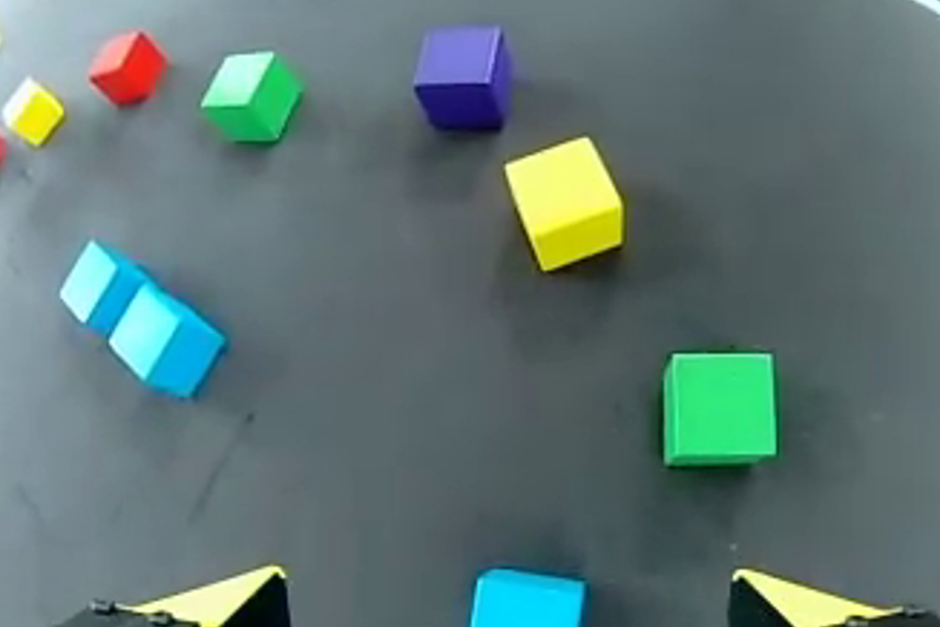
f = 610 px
Estimate the yellow cube at pixel (570,208)'s real width, not how big it looks in the image. [mm] Answer in a sentence. I'd estimate 32 millimetres.
The yellow cube at pixel (570,208) from the blue cube at pixel (524,616), distance in mm? Tell me briefly. Looks like 125 millimetres.
the blue cube at pixel (524,616) or the purple cube at pixel (461,79) nearer to camera
Answer in a sentence. The blue cube sits closer.
